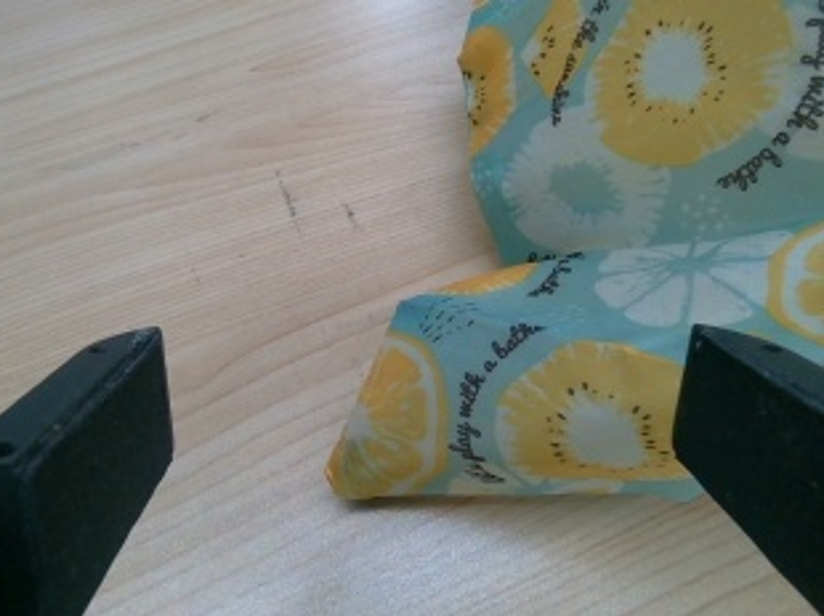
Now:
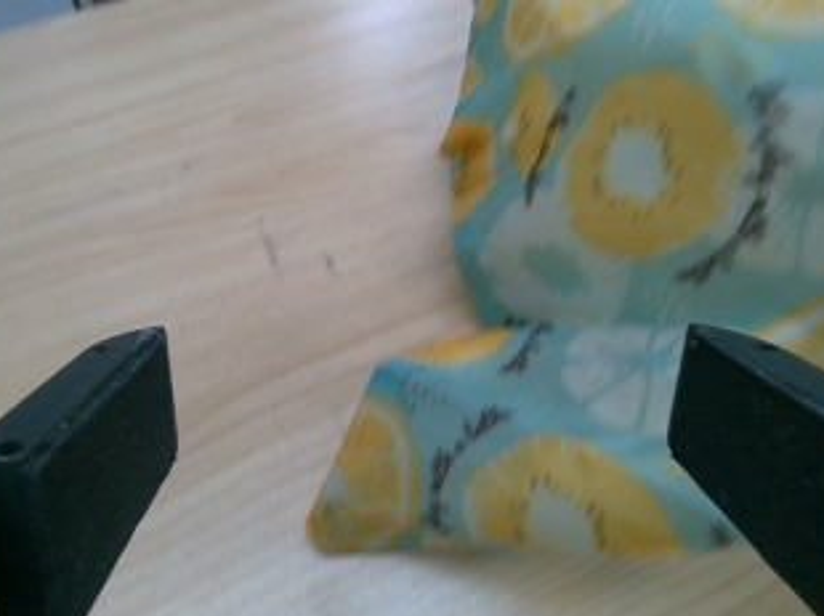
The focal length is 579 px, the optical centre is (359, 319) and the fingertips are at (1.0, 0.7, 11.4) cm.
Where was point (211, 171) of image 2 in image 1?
[227, 123]
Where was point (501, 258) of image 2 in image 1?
[525, 186]
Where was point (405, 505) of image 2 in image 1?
[433, 439]
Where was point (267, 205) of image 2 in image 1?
[286, 157]
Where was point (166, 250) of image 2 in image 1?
[181, 203]
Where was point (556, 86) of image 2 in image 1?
[583, 2]
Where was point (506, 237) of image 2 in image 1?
[531, 163]
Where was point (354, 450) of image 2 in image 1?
[377, 384]
